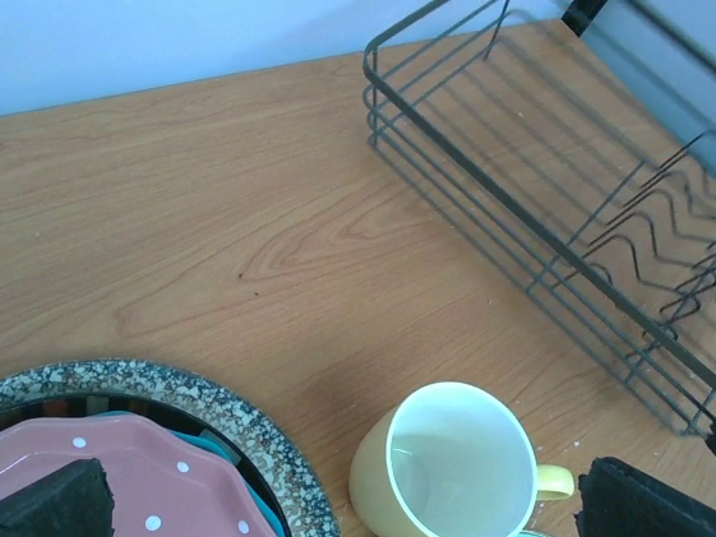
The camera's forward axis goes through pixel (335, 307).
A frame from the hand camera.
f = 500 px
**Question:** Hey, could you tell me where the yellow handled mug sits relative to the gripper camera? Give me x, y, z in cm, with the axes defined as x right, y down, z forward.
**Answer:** (7.1, 10.7, 31.2)

